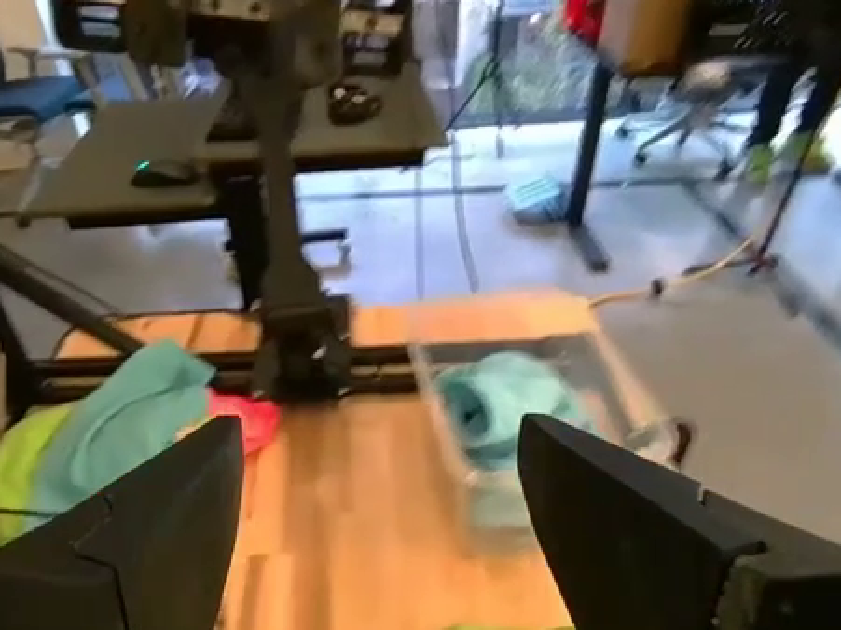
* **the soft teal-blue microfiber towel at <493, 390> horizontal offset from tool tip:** right by 13.1cm
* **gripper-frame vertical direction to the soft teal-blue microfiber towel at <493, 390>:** down
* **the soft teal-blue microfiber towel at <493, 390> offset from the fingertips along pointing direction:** 38.7cm
